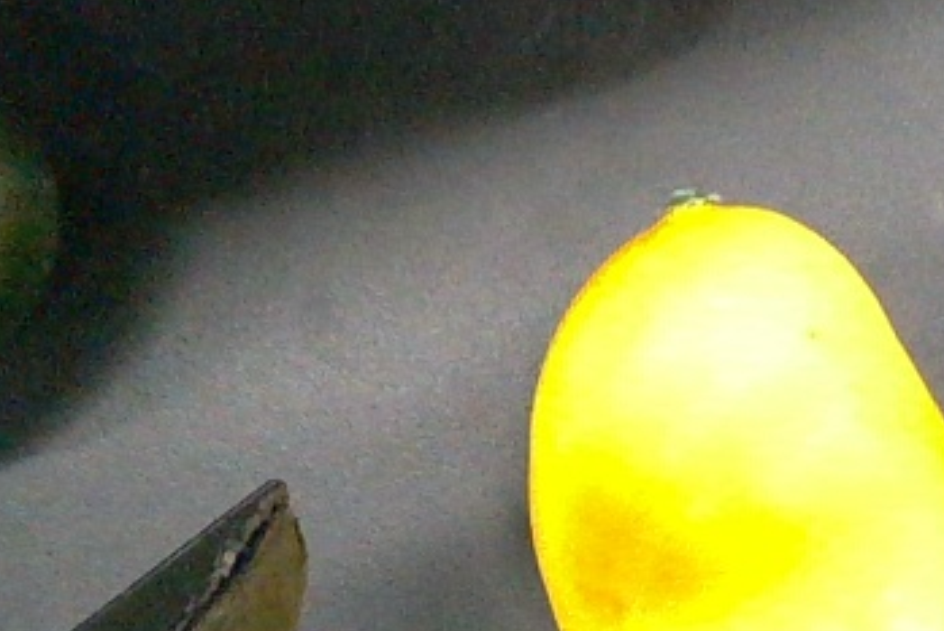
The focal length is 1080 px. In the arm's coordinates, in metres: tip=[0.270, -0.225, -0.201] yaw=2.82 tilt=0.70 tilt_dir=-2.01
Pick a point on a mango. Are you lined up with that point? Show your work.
Mango: pixel (783, 502)
Spot straight below the gripper: (675, 497)
Gap right in the image ≈ 0.012 m
Gap up in the image ≈ 0.000 m
Image right, in the arm's axes = (cos(yaw), sin(yaw)) = (cos(2.82), sin(2.82)) = (-0.949, 0.316)
Image up, in the arm's axes = (-sin(yaw), cos(yaw)) = (-0.316, -0.949)
Move = gap right × image right + gap up × image up = 0.012 × (-0.949, 0.316) + 0.000 × (-0.316, -0.949) = (-0.011, 0.004) m
Goal = tip + move = (0.270, -0.225) + (-0.011, 0.004) = (0.259, -0.221) m
Distance to move = √((-0.011)² + 0.004²) = 0.012 m
Lined up (within 0.02 m)? 0.012 < 0.02, so yes
